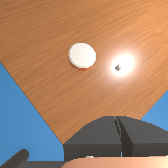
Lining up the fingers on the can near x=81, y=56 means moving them 2.7 in left and 2.4 in up.
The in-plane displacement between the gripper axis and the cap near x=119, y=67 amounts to 2.0 in right and 1.1 in up.
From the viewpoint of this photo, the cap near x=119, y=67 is 15.7 in away.
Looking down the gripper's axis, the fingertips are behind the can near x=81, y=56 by 10.5 in.
